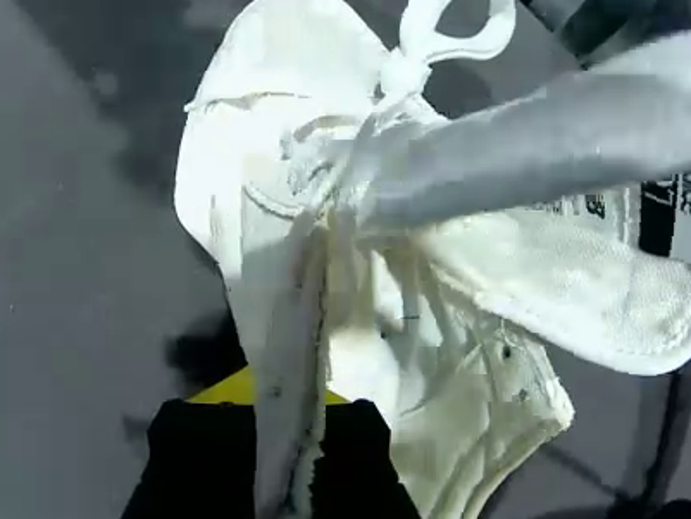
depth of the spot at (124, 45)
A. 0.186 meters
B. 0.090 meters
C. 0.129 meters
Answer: A.
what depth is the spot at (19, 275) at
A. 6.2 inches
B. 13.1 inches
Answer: A.
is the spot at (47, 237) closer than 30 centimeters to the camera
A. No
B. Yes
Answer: B.
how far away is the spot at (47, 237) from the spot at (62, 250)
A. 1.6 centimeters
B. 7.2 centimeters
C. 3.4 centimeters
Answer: A.
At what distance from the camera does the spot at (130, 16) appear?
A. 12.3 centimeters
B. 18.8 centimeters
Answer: B.
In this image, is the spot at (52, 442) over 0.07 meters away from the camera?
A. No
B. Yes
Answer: B.
